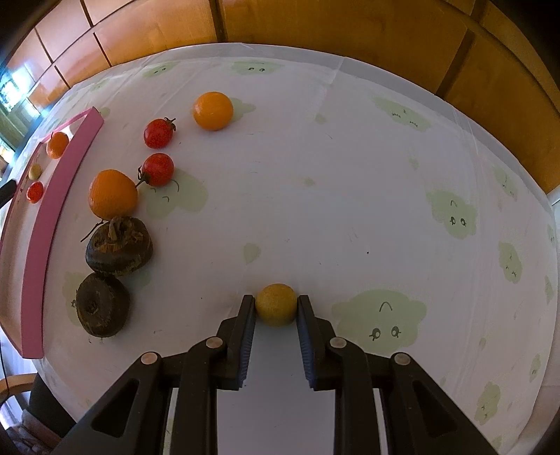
Suppose a straight sweep across the picture passes the small yellow fruit at pixel (277, 300) and then the dark brown wrinkled fruit at pixel (119, 247). Does it end on the right or left side? Format: JSON
Answer:
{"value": "left"}
If this photo were rotated 90 degrees clockwise, would the dark brown wrinkled fruit at pixel (119, 247) end up nearer the top or bottom? Format: JSON
Answer:
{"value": "top"}
If pixel rows were numbered from the bottom of the photo upward, which of the red tomato at pixel (158, 133) or the small yellow fruit at pixel (277, 300) would sit on a higher-numbered row? Format: JSON
Answer:
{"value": "the red tomato"}
Rejecting the object shown higher in the frame, which of the red tomato at pixel (158, 133) or the small yellow fruit at pixel (277, 300) would be chosen? Format: JSON
Answer:
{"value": "the small yellow fruit"}
If you rotated the image a full 360 degrees, which side of the red tomato at pixel (158, 133) would the small yellow fruit at pixel (277, 300) be on, right or left? Format: JSON
Answer:
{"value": "right"}
